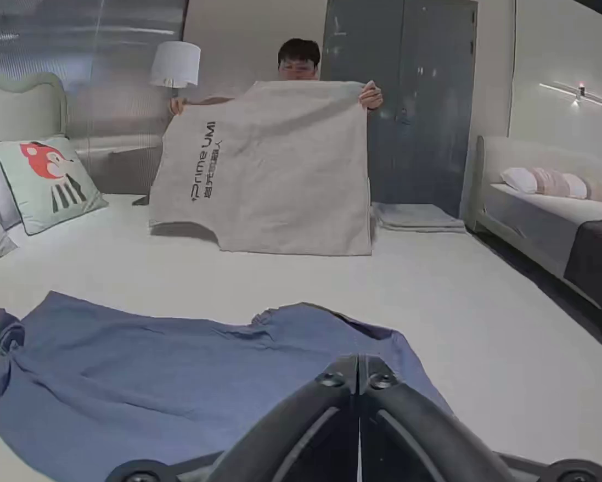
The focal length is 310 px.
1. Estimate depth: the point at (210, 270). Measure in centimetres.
approx. 66.0 cm
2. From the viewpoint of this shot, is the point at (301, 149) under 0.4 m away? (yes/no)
no
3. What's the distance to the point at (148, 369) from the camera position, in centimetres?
approx. 36.1 cm
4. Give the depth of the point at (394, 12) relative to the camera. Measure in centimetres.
approx. 222.9 cm
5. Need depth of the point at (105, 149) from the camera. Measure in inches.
approx. 73.0 in
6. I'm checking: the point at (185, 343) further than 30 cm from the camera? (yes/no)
yes
